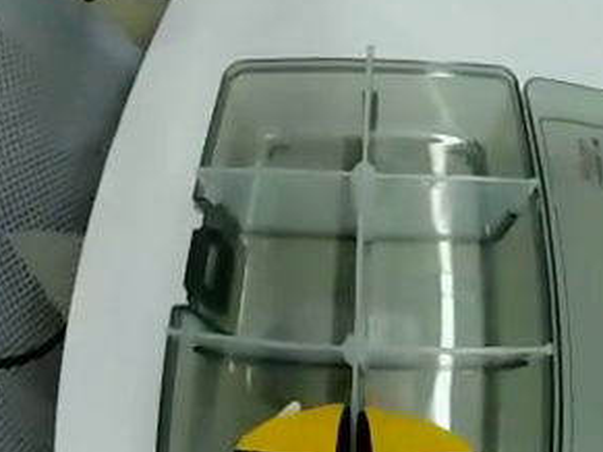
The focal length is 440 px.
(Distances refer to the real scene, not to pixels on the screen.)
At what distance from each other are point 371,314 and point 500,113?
94 millimetres

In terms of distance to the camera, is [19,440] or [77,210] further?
[77,210]

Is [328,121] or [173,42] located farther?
[173,42]

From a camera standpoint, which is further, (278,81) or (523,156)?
(278,81)

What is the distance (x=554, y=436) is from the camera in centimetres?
10.1

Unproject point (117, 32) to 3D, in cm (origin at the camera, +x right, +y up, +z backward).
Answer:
(-11.7, 11.7, -23.5)

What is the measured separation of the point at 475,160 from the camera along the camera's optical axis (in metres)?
0.180

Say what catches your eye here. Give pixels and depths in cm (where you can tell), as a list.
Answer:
- box (311,73): 16.2 cm
- clear divider (363,195)

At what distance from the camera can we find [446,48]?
0.213m

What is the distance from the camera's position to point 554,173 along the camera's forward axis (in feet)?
0.479

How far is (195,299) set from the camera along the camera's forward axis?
13.5cm

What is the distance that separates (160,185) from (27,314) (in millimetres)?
92

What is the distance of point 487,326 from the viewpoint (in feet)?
0.507

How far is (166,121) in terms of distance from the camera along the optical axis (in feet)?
0.716

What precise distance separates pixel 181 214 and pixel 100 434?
0.106m

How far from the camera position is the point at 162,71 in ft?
0.770

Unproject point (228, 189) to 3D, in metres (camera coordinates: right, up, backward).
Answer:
(-0.025, 0.012, -0.148)

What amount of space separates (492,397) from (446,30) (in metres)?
0.190
